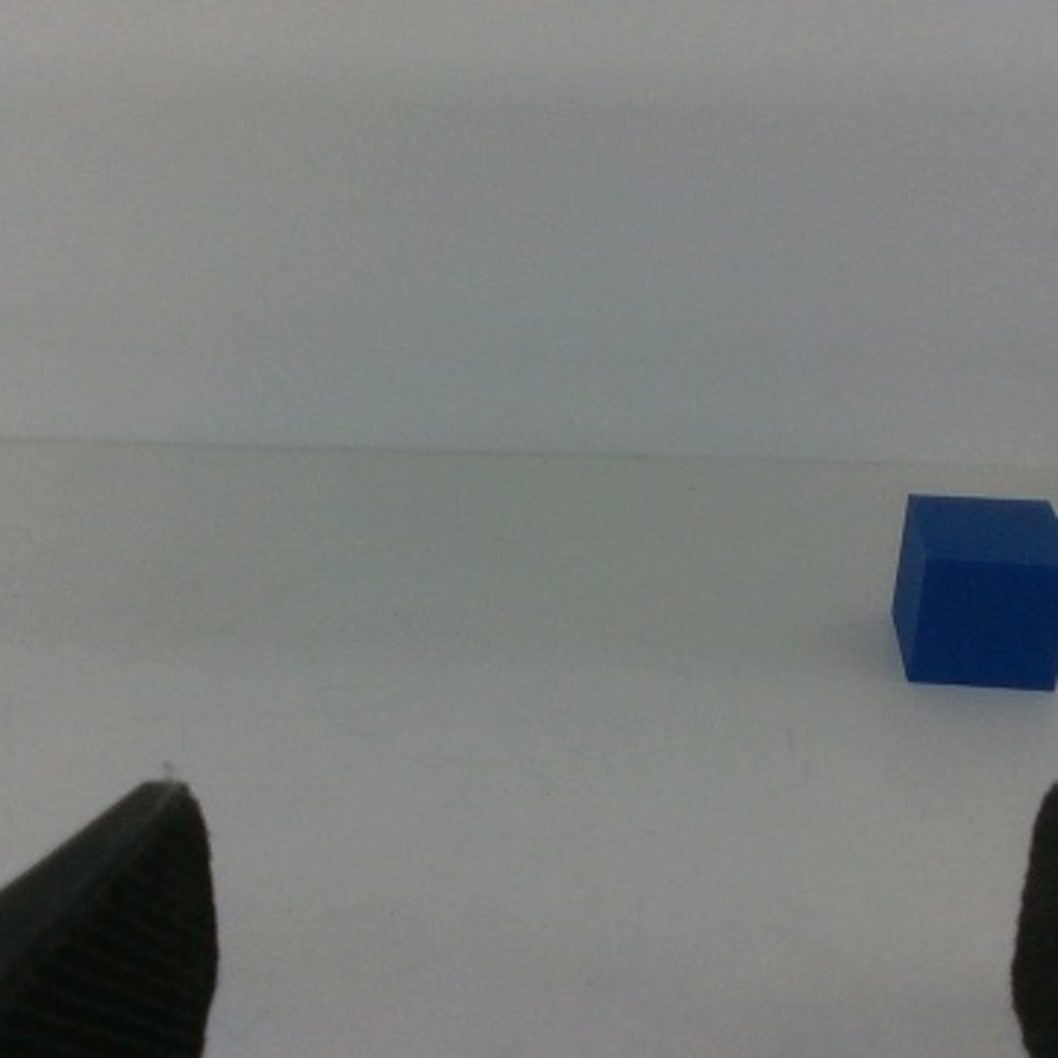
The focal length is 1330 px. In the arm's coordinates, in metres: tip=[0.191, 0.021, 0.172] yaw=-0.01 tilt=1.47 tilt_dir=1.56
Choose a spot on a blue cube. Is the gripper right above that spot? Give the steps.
Blue cube: pixel (988, 556)
Going straight down, the gripper lands: below the picture
Gap right in the picture ≈ 0.146 m
Gap up in the picture ≈ 0.309 m
Picture right, in the arm's axes = (cos(yaw), sin(yaw)) = (cos(-0.01), sin(-0.01)) = (1.000, -0.010)
Picture up, in the arm's axes = (-sin(yaw), cos(yaw)) = (0.010, 1.000)
Move = gap right × picture right + gap up × picture up = 0.146 × (1.000, -0.010) + 0.309 × (0.010, 1.000) = (0.149, 0.308) m
New position = tip + move = (0.191, 0.021) + (0.149, 0.308) = (0.340, 0.329) m
Distance to move = √(0.149² + 0.308²) = 0.342 m
Lined up (within 0.02 m)? 0.342 ≥ 0.02, so no
